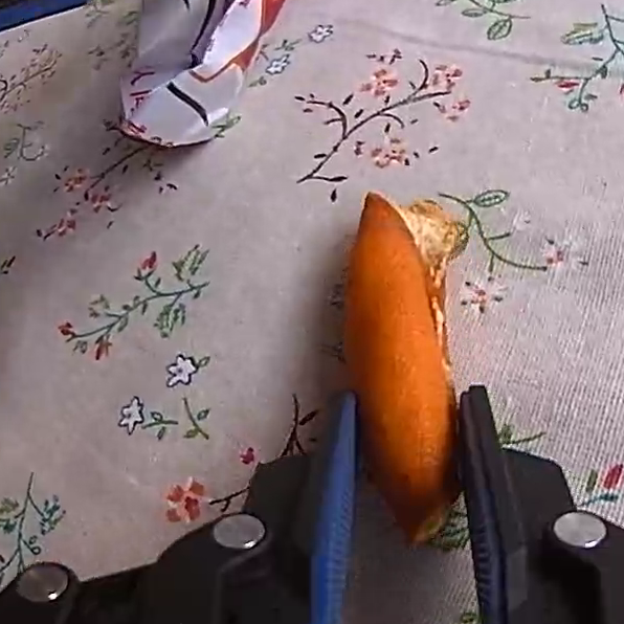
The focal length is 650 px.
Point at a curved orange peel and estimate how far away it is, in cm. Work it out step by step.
Position in the image: (399, 306)
Opposite edges: (346, 366), (450, 370)
Size in pixels = sqrt((450 - 346)**2 + (370 - 366)**2) = 104 px
Physical size ~ 1.9 cm
Distance = focal length * physical size / size in pixels = 650 * 1.9 / 104 = 11.9 cm
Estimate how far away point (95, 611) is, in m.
0.06
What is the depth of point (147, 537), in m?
0.13
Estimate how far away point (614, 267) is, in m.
0.13
